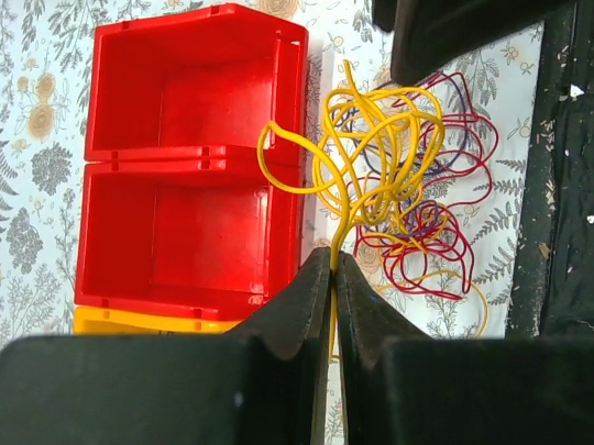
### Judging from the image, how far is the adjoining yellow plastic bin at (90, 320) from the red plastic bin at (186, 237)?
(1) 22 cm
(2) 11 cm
(2)

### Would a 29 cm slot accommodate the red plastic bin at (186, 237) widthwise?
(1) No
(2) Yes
(2)

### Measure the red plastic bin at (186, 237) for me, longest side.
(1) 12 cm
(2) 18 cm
(2)

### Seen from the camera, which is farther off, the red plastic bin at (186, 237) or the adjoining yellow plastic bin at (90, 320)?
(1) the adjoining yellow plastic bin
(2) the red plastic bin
(2)

